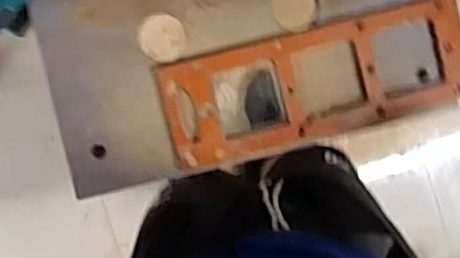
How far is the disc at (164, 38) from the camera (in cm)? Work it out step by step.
Endpoints: (136, 38), (186, 38)
Actual size ≈ 5.3 cm
Apparent size = 186 - 136 = 50 px
Focal length ≈ 620 px
Depth = focal length · actual size / apparent size = 620 · 5.3 / 50 = 65.7 cm
